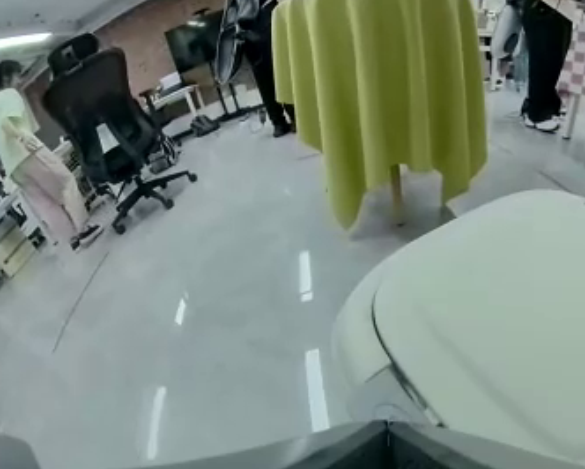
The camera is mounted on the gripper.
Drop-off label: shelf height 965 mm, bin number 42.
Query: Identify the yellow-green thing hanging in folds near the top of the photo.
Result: It is a cloth draped over a table.
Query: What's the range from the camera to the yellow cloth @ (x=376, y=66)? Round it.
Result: Around 0.61 meters.
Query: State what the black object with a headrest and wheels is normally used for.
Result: Sitting on at a desk
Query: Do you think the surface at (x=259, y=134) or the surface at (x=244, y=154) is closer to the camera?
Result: The surface at (x=244, y=154), I think.
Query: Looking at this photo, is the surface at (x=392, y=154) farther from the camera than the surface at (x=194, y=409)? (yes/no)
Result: Yes.
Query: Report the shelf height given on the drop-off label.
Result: The shelf height on the label is 965 mm.
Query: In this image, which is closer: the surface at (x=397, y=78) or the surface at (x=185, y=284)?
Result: Pretty sure it's the surface at (x=397, y=78).
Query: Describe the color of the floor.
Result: Light grey
